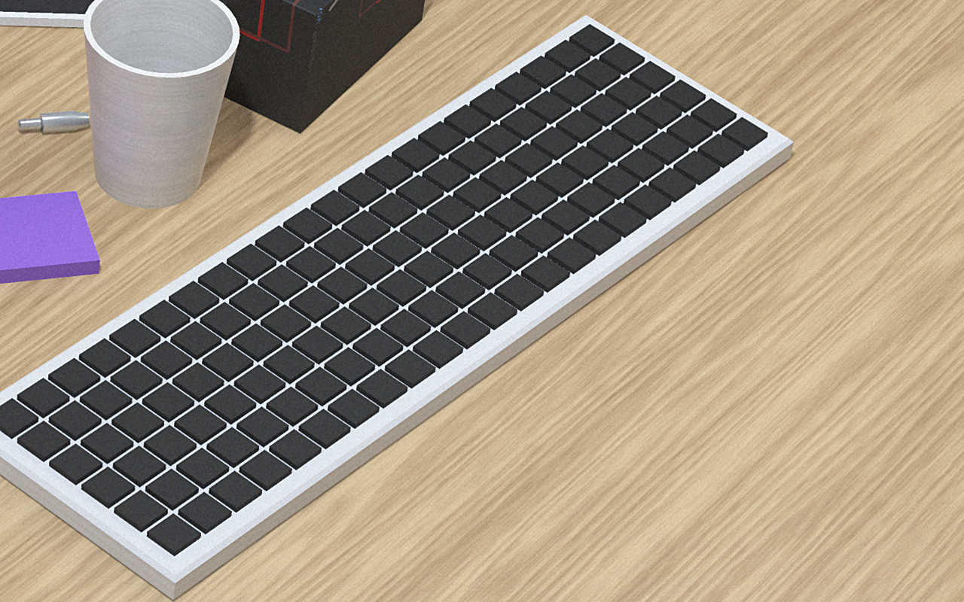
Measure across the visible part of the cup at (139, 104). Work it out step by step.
Actual span ≈ 5.9 cm
Opposite edges: (89, 104), (221, 104)
Apparent span = 221 - 89 = 132 px
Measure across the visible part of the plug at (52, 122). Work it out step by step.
Actual span ≈ 3.3 cm
Opposite edges: (17, 125), (88, 119)
Apparent span = sqrt((88 - 17)^2 + (125 - 119)^2) = 71 px
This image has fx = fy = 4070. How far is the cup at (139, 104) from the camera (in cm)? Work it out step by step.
Depth = focal length * actual span / apparent span = 4070 * 5.9 / 132 = 181.9 cm
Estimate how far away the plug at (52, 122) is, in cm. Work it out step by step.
Depth = focal length * actual span / apparent span = 4070 * 3.3 / 71 = 189.2 cm
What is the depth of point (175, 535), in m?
1.697
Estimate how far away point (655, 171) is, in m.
1.919
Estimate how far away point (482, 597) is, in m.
1.717
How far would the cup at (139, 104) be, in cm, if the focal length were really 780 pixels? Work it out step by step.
Depth = focal length * actual span / apparent span = 780 * 5.9 / 132 = 34.9 cm
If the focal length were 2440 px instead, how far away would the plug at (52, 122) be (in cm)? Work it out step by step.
Depth = focal length * actual span / apparent span = 2440 * 3.3 / 71 = 113.4 cm
